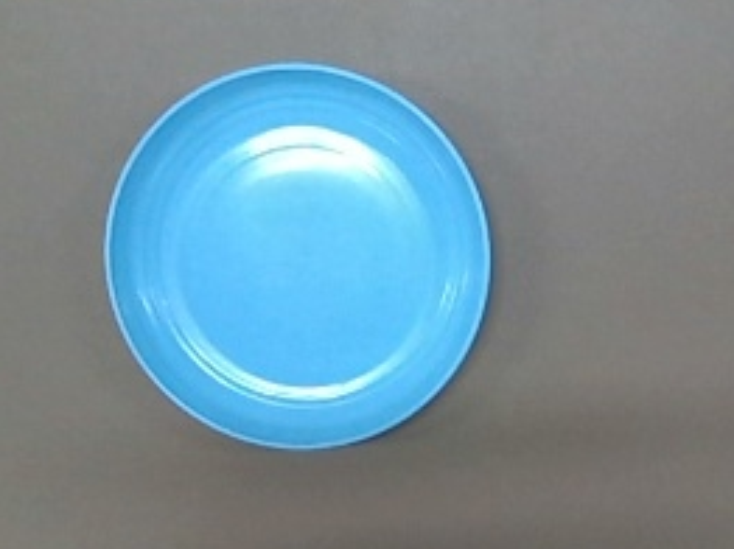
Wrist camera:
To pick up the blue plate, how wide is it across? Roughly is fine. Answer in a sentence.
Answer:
From the image, the width of the blue plate is estimated at 20 cm.
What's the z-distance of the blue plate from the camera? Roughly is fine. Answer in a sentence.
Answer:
From the look of it, the blue plate is 57 cm from the camera.
